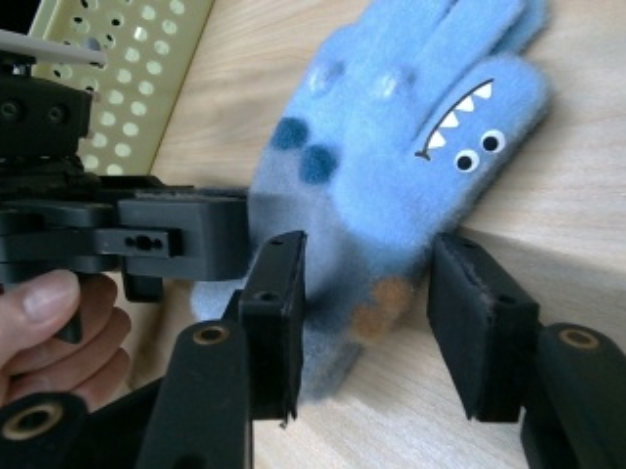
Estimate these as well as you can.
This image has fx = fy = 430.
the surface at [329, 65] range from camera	5.4 in
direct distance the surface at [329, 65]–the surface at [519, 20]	2.2 in
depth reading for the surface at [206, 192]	7.1 in
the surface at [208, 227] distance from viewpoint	4.9 in
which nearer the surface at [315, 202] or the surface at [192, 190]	the surface at [315, 202]
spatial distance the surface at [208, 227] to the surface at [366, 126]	2.1 in
